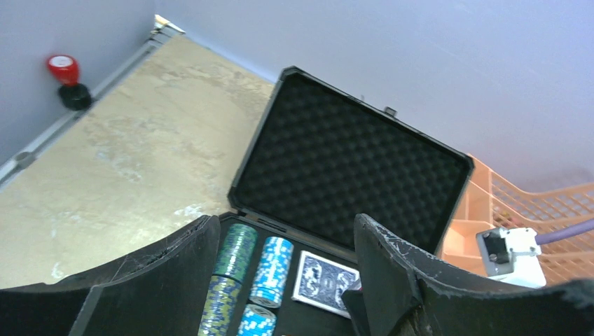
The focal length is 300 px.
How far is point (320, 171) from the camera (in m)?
0.443
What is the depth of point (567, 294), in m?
0.036
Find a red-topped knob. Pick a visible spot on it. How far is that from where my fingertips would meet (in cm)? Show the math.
Where the fingertips would meet: pixel (285, 221), depth ≈ 14.8 cm
Red-topped knob: pixel (62, 66), depth ≈ 41.2 cm
Ahead = object depth − fingertip depth = 41.2 − 14.8 = 26.4 cm
Right of the fingertips ≈ -32.3 cm
Down from the fingertips ≈ -17.0 cm
Total distance = √(ahead² + right² + down²) = √(26.4² + (-32.3)² + (-17.0)²) = 45.0 cm
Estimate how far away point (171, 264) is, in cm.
9.2
